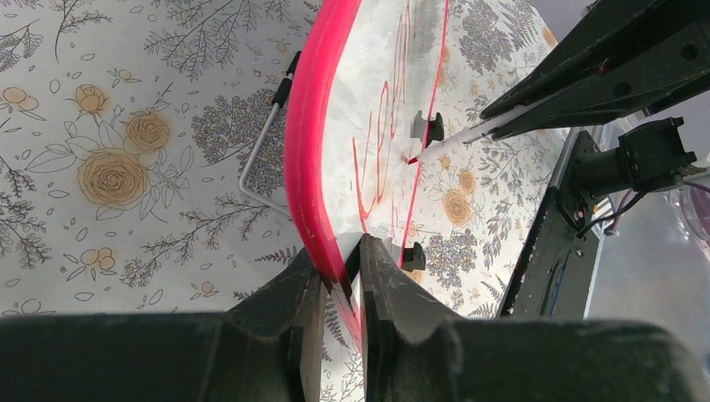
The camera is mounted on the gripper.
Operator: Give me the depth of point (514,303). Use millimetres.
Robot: 456 mm.
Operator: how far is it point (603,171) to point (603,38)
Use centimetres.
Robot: 44.4 cm.
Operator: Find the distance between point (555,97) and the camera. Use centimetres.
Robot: 22.8 cm.
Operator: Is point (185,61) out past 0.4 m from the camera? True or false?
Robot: False.
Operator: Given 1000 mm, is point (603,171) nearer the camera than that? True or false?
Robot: True.
